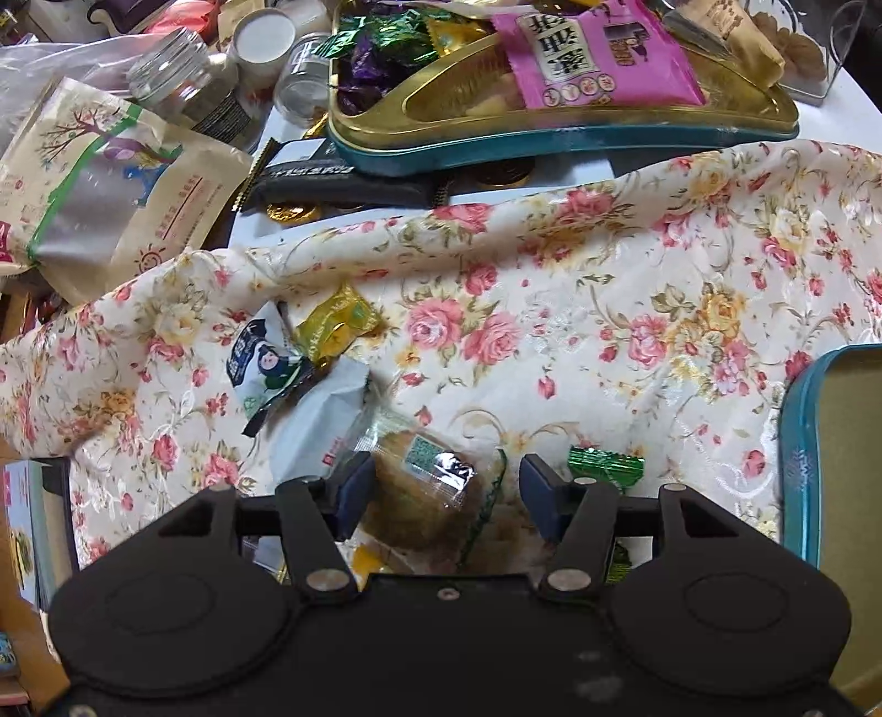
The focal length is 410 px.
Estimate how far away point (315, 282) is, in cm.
19.6
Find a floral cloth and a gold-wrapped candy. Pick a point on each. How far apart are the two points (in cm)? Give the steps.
Floral cloth: at (607, 265), depth ≈ 19.5 cm
Gold-wrapped candy: at (337, 320), depth ≈ 19.5 cm
Difference in the image plane ≈ 13.8 cm
Depth difference = 19.5 - 19.5 = 0.0 cm
Distance = sqrt(difference in the image plane^2 + depth difference^2) = sqrt(13.8^2 + 0.0^2) = 13.8 cm
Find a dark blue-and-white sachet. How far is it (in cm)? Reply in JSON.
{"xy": [265, 364], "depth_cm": 18.1}
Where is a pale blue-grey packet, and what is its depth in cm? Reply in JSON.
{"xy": [320, 419], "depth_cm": 17.9}
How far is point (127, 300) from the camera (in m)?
0.179
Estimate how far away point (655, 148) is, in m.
0.184
